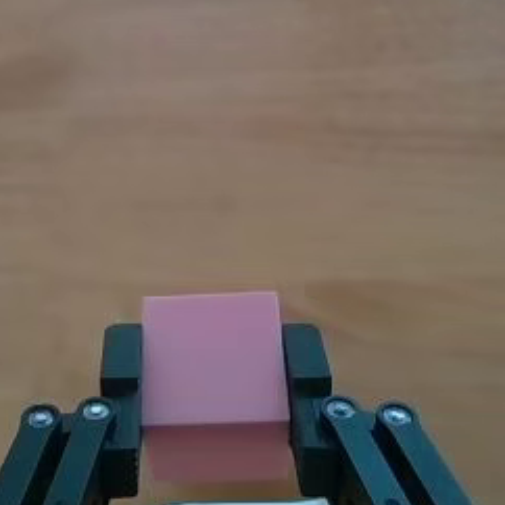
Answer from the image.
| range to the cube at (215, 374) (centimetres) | 16.3 |
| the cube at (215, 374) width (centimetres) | 2.8 |
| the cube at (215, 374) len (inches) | 1.6 |
